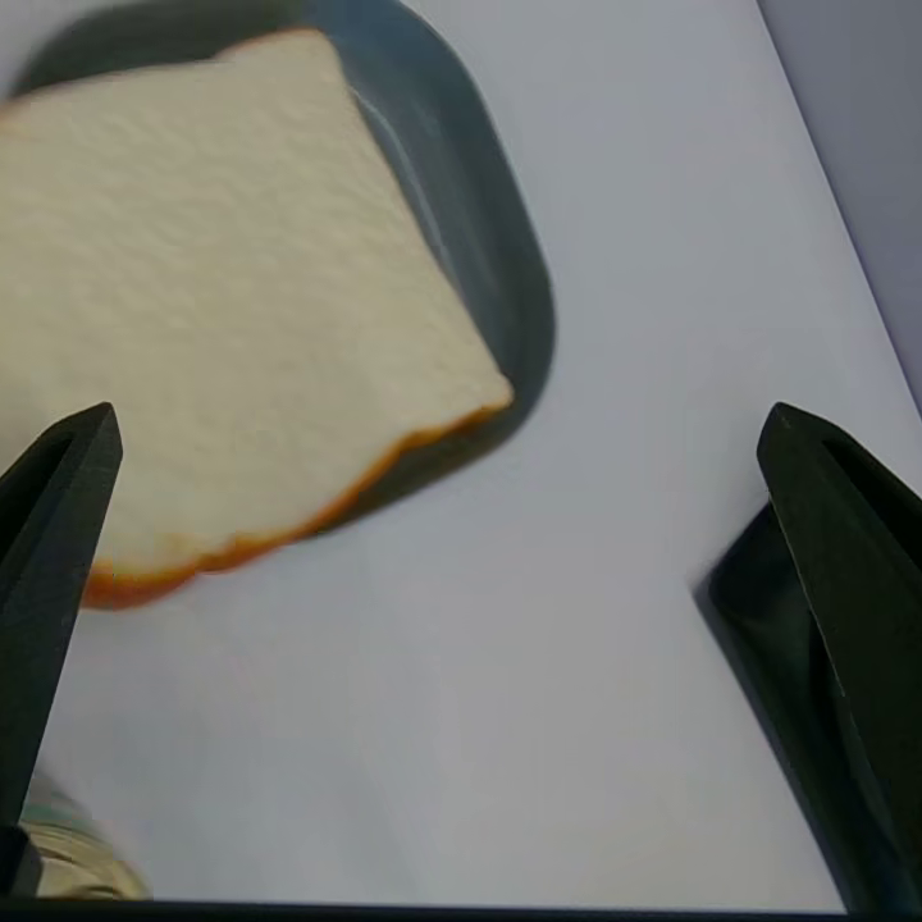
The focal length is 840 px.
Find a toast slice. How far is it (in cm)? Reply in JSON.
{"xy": [150, 251], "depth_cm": 16.8}
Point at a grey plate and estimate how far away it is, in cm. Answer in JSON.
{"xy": [406, 74], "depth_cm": 25.7}
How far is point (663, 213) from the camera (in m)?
0.338
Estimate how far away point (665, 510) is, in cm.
31.7
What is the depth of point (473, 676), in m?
0.265
